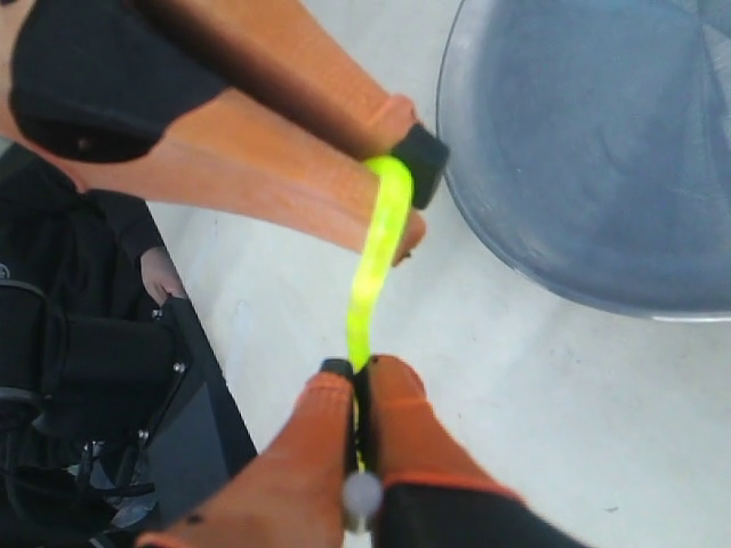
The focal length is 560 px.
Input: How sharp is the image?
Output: It is somewhat soft and blurry, especially on the nearest gripper fingers.
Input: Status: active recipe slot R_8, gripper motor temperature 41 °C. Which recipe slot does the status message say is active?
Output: R_8
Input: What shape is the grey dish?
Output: Round
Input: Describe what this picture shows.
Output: Two orange and black robot grippers hold a bright yellow-green strip between them above a pale table, with a grey round dish at the upper right.
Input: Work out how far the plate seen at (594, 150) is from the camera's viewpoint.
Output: Approximately 0.265 meters
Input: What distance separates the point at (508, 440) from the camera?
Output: Approximately 0.260 meters
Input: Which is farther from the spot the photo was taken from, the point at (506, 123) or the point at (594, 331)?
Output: The point at (506, 123)
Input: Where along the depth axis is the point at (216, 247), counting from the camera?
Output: Approximately 0.526 meters
